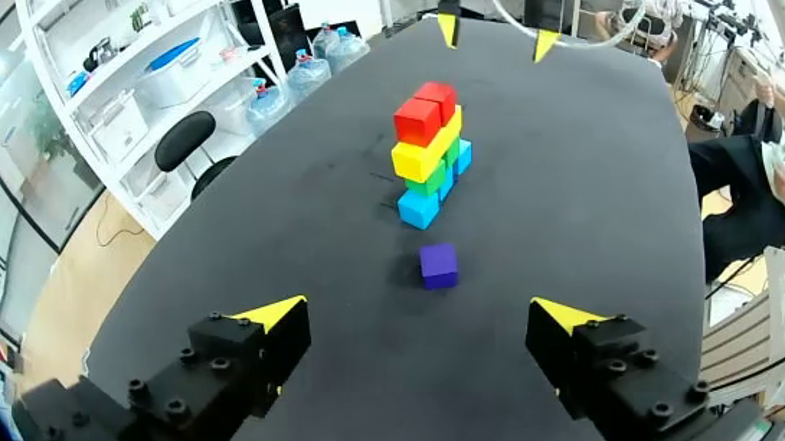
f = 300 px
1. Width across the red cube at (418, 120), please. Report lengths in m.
0.042 m.
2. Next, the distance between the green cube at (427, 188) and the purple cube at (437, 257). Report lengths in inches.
2.7 in.
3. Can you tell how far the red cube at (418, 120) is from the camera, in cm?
24.7 cm.
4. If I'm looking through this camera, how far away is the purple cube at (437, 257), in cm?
26.0 cm.
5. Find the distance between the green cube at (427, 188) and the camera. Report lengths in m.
0.289 m.
